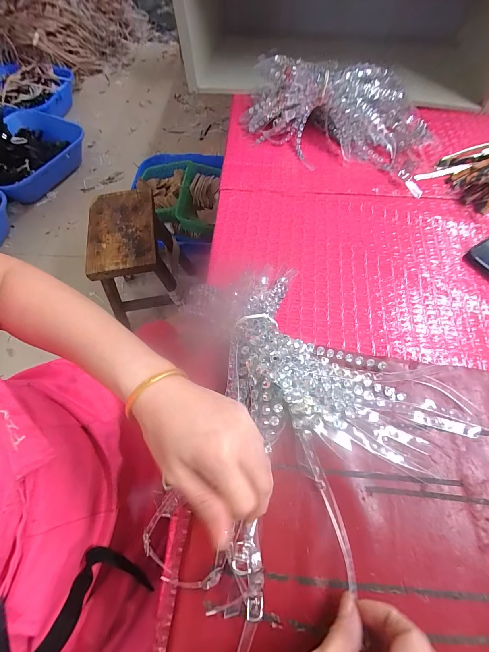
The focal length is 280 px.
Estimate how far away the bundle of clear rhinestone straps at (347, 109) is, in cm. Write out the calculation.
Edges: (252, 99), (430, 134)
True span ≈ 29.2 cm
Span in the image = √((430 - 252)² + (134 - 99)²) = 181 px
Distance from the camera = focal length × true span / span in the image = 280 × 29.2 / 181 = 45.2 cm
